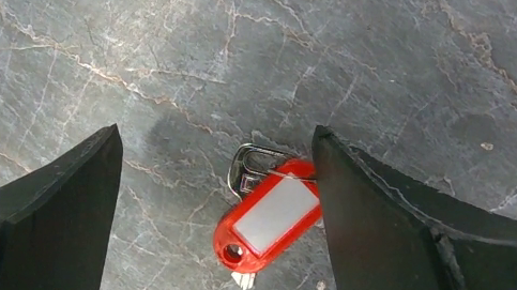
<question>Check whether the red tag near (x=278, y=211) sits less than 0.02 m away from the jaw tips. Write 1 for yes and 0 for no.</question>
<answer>0</answer>
